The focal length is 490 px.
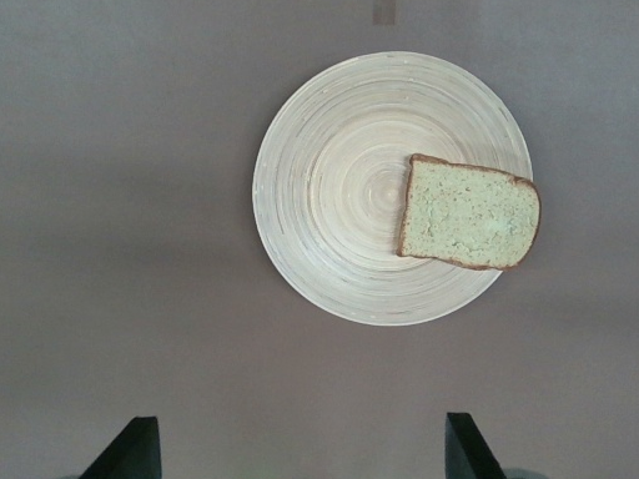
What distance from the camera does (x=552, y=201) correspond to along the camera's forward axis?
0.549m

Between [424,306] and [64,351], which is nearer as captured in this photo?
[424,306]

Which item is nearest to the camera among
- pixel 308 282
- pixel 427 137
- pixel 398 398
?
pixel 427 137

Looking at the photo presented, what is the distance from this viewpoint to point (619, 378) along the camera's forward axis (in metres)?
0.601

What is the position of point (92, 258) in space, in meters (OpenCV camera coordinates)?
(-0.278, 0.024, 0.601)

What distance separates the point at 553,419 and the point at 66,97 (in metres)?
0.717

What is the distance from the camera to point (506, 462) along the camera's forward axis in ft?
2.113

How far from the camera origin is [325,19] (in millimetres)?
514

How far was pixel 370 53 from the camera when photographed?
52.1 cm

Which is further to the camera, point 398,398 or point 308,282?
point 398,398

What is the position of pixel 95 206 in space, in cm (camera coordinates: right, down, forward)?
(-26.6, -3.9, 58.2)

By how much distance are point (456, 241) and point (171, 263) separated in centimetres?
33.9

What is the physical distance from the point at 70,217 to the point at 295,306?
291 millimetres

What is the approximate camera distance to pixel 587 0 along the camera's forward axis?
1.606 feet

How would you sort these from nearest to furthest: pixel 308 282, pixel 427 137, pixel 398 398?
pixel 427 137 → pixel 308 282 → pixel 398 398

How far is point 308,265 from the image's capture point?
1.837 feet

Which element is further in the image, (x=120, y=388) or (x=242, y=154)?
(x=120, y=388)

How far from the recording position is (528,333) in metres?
0.594

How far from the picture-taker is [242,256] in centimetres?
59.1

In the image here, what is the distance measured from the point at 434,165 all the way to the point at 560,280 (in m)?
0.220

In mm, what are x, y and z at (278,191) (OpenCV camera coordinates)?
(-44, -53, 539)

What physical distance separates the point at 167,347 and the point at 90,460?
8.63 inches

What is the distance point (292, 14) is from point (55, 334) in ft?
1.619
